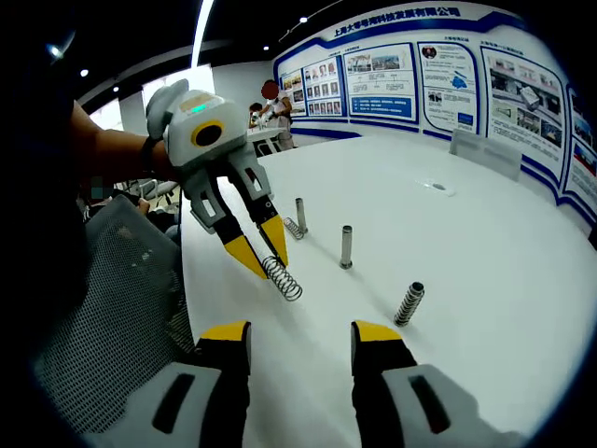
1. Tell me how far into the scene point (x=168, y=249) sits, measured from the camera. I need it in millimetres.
From the viewpoint of this photo, point (x=168, y=249) is 300 mm away.
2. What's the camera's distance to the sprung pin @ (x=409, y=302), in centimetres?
In this image, the depth of the sprung pin @ (x=409, y=302) is roughly 14.7 cm.
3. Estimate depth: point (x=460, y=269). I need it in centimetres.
The distance from the camera to point (x=460, y=269) is 20.8 cm.
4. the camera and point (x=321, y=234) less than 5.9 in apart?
No
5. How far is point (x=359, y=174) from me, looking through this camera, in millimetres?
The depth of point (x=359, y=174) is 527 mm.
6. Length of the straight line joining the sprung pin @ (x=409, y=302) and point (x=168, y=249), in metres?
The sprung pin @ (x=409, y=302) and point (x=168, y=249) sit about 0.374 m from each other.
